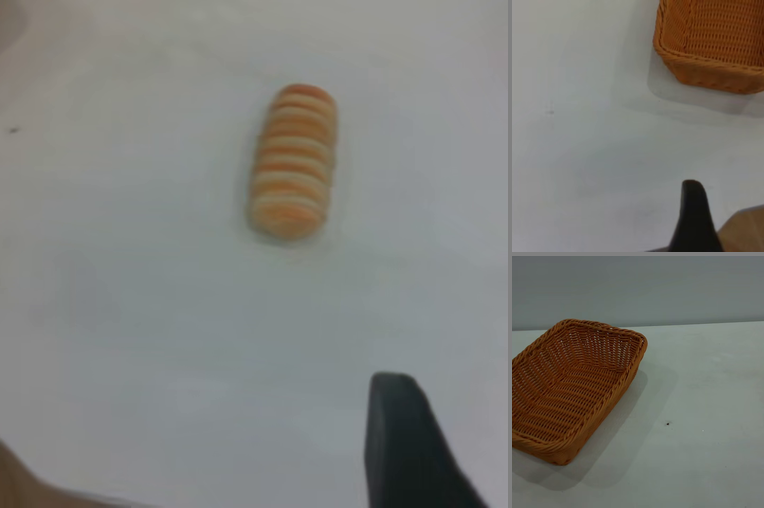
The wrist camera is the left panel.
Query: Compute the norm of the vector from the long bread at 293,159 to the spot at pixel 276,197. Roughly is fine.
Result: 36 millimeters
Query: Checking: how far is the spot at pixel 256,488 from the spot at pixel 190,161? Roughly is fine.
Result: 263 millimeters
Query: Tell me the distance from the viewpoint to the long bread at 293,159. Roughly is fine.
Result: 492 millimeters
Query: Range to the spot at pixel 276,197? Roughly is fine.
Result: 477 millimeters
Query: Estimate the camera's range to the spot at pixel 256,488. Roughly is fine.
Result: 403 millimeters
